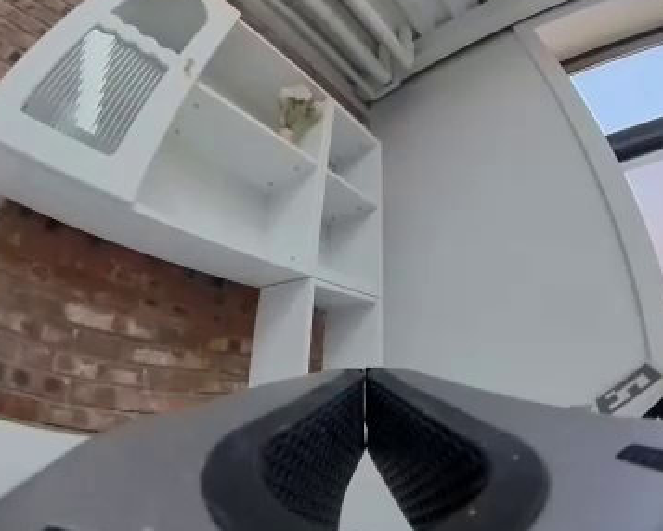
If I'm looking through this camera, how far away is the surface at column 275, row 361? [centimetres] 71.5 cm
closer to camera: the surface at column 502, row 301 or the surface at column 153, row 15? the surface at column 153, row 15
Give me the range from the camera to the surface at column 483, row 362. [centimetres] 91.1 cm
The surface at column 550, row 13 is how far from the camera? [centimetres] 91.1 cm
